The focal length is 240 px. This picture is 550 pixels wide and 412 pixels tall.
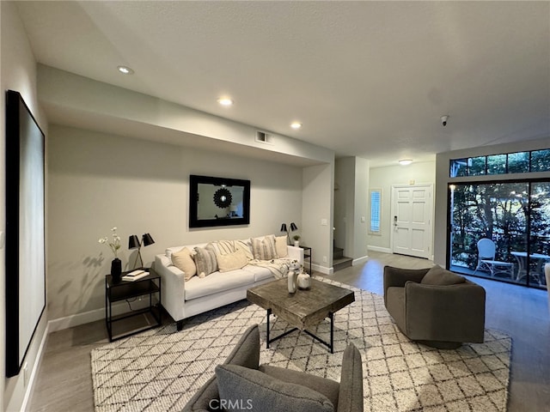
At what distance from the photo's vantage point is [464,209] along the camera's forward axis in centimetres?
511

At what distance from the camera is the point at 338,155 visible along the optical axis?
5.76 metres

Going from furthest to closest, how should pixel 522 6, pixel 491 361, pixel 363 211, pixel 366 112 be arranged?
pixel 363 211 > pixel 366 112 > pixel 491 361 > pixel 522 6

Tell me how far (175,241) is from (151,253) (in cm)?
36

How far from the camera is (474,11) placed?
1.42m

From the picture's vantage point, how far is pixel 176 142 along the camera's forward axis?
338 cm

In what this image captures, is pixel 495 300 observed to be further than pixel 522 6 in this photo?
Yes

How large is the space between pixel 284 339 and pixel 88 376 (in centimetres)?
179

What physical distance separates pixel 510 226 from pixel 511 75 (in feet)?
12.5

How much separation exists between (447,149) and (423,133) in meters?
1.65

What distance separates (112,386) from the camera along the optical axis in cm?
191

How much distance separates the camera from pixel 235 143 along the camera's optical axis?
3453 mm

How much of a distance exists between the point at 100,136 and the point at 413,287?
4.00m

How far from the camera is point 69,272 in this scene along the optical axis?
280 centimetres

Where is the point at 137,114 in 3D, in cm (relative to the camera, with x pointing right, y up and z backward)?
(-147, 98, -254)

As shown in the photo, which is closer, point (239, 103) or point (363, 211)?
point (239, 103)

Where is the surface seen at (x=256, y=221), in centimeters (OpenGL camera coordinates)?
(-36, -29, -465)

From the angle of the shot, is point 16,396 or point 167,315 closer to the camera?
point 16,396

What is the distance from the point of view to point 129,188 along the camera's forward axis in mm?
3176

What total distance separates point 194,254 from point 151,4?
8.77ft

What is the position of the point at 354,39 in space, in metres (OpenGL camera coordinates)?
(0.56, 1.17, -1.67)

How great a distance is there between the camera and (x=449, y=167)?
16.9 feet

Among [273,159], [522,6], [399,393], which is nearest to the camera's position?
[522,6]
